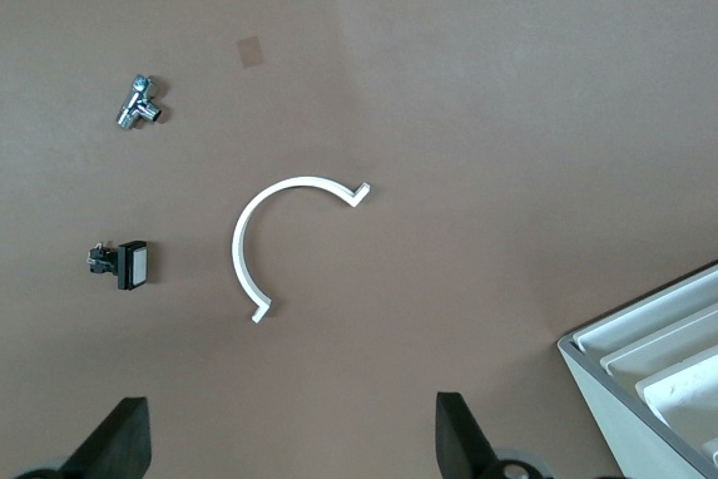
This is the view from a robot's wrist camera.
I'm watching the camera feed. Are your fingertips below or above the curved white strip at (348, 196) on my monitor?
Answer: below
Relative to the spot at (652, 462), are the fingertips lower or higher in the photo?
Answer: higher
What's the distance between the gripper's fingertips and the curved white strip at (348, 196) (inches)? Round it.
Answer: 15
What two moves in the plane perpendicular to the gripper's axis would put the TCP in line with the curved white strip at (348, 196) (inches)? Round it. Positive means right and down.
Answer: 1, -2
